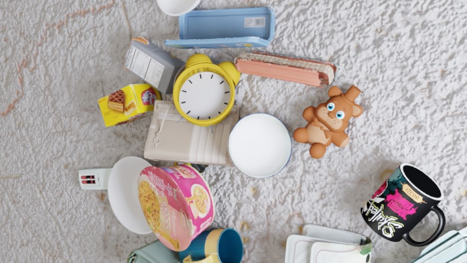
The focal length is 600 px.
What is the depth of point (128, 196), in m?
1.313
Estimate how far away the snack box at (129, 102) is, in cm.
126.1
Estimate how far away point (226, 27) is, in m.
1.065
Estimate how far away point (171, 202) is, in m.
1.153
